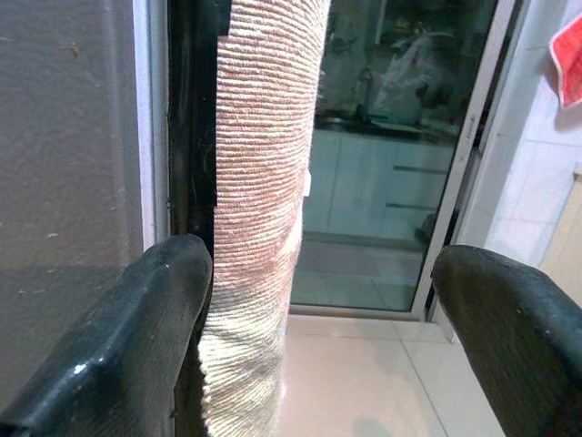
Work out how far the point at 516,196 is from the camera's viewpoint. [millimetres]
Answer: Approximately 1158 mm.
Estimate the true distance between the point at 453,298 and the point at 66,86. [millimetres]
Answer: Approximately 113 mm.
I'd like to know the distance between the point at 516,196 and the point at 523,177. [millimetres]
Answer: Approximately 63 mm.
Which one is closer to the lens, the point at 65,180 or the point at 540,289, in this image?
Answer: The point at 540,289.
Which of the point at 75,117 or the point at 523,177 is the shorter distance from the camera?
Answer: The point at 75,117.
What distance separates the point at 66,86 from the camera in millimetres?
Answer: Approximately 95 mm.
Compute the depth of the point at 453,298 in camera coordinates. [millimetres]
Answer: Approximately 94 mm.
